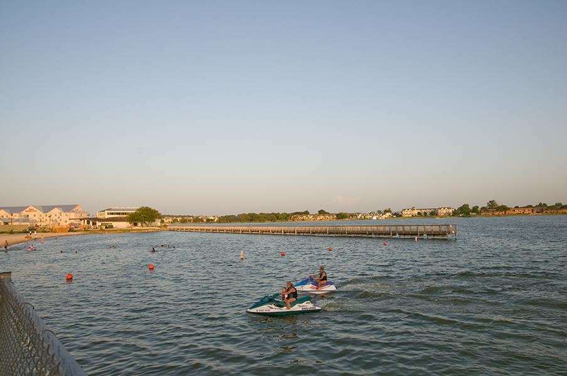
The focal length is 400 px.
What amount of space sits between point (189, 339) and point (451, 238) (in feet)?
224

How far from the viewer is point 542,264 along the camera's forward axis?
137 feet

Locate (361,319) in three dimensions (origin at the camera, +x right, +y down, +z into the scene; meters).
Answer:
(4.58, 7.71, 23.20)

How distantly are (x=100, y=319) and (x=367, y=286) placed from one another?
1967cm

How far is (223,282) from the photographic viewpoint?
36.7 metres

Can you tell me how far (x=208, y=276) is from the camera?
1608 inches

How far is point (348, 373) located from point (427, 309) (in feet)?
35.4

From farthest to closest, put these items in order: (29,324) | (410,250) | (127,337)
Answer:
(410,250), (127,337), (29,324)

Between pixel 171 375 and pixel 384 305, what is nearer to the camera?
pixel 171 375

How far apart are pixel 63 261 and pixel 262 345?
4859 centimetres

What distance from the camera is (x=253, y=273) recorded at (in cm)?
4209

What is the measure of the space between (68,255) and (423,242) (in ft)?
199

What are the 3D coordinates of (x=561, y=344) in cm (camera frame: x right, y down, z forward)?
(1270, 717, 1820)

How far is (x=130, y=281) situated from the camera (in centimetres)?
3884

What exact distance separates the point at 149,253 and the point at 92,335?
161 feet

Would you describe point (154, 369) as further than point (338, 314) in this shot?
No

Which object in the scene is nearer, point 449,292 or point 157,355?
point 157,355

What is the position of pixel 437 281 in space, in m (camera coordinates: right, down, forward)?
(12.80, 7.78, 32.97)

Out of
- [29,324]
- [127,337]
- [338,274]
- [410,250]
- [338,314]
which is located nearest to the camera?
[29,324]

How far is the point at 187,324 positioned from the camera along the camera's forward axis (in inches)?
910

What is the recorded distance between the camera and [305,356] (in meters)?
17.9

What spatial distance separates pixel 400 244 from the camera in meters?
68.4

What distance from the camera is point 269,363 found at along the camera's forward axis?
1723cm
